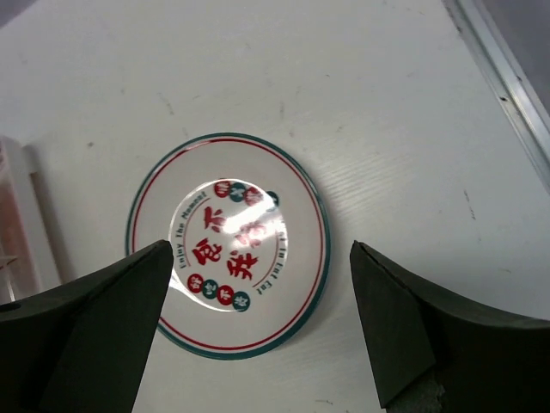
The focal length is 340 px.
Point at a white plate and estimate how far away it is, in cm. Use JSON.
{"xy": [237, 208], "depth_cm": 31.4}
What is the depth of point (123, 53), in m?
0.387
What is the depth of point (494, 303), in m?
0.263
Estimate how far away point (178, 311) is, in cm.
31.9
